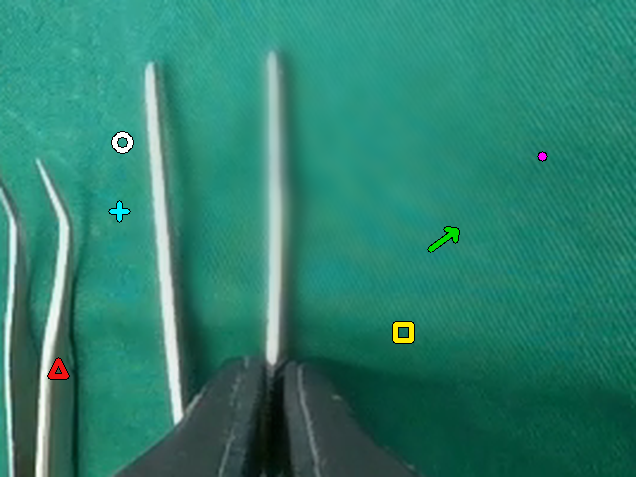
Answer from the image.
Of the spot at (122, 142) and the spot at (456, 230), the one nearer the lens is the spot at (456, 230).
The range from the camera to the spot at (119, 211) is 15.8 cm.
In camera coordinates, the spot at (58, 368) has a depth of 16.4 cm.
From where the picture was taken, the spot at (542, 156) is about 13.1 cm away.
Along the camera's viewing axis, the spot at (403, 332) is 14.0 cm out.
